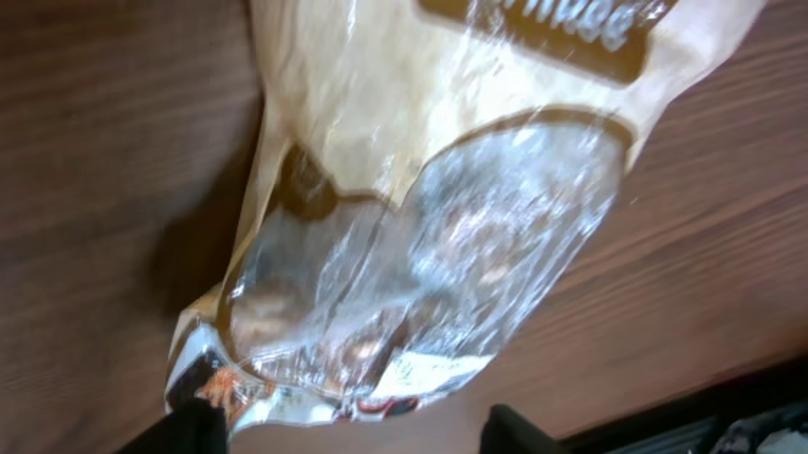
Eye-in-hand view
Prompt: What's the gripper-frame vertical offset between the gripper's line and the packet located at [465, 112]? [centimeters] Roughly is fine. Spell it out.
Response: Five centimetres up.

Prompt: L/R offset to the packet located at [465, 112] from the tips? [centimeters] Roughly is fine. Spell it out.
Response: Three centimetres right.

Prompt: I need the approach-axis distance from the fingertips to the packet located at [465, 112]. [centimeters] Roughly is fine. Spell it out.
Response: Five centimetres.

